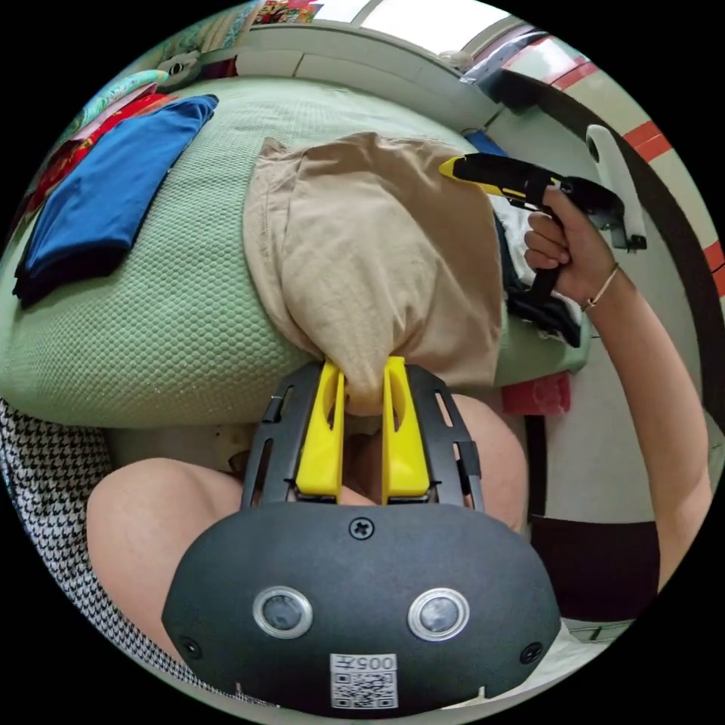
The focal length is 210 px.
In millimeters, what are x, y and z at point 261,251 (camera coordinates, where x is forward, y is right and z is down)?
(146, -85, -94)

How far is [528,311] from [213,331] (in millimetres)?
393

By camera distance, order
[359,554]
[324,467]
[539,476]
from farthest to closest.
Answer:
1. [539,476]
2. [324,467]
3. [359,554]

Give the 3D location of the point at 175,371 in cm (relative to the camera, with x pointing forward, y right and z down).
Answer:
(13.2, -15.7, 0.3)

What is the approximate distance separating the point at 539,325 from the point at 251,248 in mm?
402

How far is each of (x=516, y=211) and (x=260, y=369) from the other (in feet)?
1.595

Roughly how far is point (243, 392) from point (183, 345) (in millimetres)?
65

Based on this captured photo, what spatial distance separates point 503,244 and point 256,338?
39.7 centimetres

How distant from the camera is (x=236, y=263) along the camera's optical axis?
150mm

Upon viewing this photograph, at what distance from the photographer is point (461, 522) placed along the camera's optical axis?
0.046 meters

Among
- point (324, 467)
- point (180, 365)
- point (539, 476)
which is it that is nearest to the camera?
point (324, 467)

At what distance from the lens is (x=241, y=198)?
0.526 ft

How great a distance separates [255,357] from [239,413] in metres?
0.061

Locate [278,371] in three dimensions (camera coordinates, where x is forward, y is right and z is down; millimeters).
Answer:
(163, -71, 3)

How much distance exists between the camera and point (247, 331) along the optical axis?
0.493 feet

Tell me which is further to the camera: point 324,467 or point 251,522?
point 324,467

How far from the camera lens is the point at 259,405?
0.174 meters

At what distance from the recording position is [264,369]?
159 millimetres

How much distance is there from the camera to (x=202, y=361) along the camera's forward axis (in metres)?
0.141

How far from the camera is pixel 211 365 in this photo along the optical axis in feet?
0.472

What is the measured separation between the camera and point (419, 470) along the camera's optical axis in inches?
2.67

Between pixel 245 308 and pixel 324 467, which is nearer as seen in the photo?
pixel 324 467
